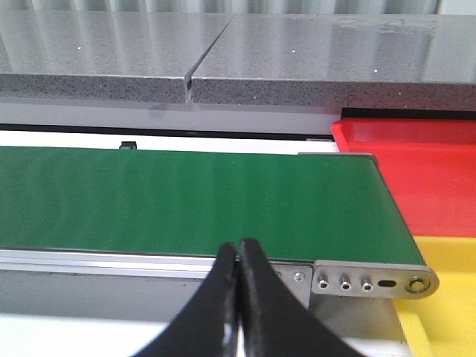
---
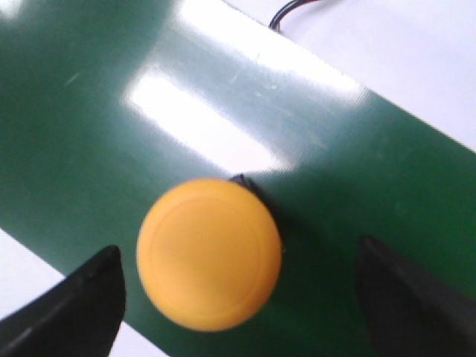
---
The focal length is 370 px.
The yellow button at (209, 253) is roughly 41 mm across.
